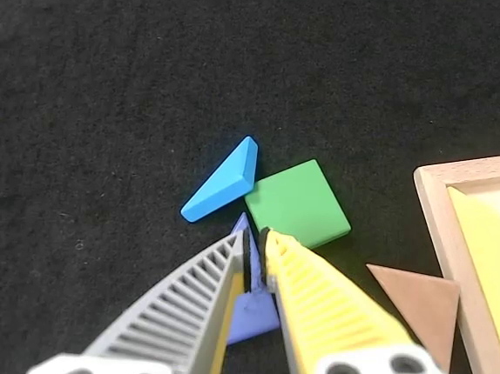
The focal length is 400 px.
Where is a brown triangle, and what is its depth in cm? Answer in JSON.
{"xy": [418, 304], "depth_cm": 15.6}
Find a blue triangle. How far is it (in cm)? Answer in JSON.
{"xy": [223, 183], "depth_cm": 16.4}
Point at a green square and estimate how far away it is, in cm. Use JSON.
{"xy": [297, 203], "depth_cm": 16.8}
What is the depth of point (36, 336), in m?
0.157
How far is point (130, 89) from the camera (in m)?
0.204
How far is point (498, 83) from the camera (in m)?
0.204
